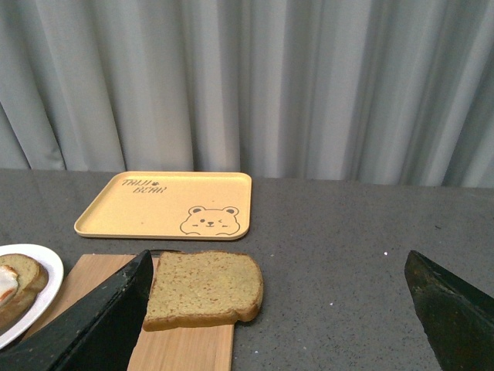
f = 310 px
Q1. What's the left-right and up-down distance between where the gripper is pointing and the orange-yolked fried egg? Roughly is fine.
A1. 12 inches to the left; 8 inches down.

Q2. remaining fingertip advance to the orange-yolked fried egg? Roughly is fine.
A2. ~7 inches.

